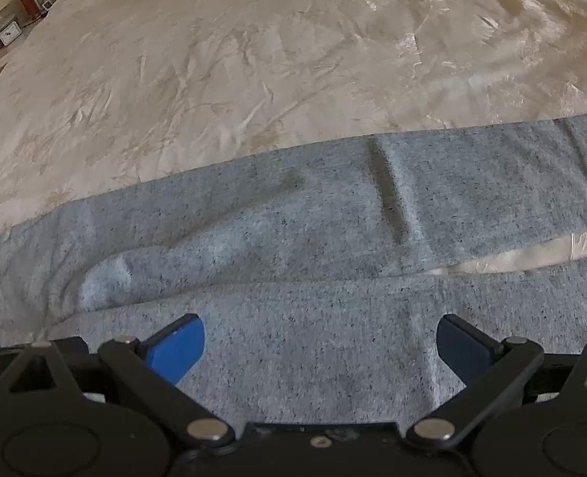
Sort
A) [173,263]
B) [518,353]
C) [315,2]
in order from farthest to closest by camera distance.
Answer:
1. [315,2]
2. [173,263]
3. [518,353]

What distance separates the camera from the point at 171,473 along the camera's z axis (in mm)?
48

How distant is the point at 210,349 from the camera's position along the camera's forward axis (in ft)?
0.972

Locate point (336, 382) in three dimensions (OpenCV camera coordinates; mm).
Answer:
(30, 105, 264)

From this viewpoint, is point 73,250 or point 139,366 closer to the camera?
point 139,366

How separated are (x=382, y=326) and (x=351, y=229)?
3.53 inches

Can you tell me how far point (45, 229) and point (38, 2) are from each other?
5.406 feet

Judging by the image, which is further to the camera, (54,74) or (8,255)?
(54,74)

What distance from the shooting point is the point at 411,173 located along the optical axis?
1.120ft

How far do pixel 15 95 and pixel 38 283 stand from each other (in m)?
0.669

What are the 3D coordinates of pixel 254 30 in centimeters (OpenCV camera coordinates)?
(-6.6, -32.7, 54.3)

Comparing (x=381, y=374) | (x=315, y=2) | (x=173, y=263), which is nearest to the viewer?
(x=381, y=374)

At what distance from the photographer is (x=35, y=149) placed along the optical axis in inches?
21.56

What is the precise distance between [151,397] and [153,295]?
0.291 metres

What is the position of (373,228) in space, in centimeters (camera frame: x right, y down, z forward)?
(6.8, -0.8, 32.2)

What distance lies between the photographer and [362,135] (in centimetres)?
38.0

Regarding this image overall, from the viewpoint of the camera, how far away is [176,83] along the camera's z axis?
515mm

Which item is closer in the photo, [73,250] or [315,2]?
[73,250]

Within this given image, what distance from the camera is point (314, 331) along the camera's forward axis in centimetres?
28.8

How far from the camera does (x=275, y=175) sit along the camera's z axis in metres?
0.377

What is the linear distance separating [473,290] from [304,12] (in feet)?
1.644

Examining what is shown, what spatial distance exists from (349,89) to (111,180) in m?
0.308

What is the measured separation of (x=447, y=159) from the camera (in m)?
0.341
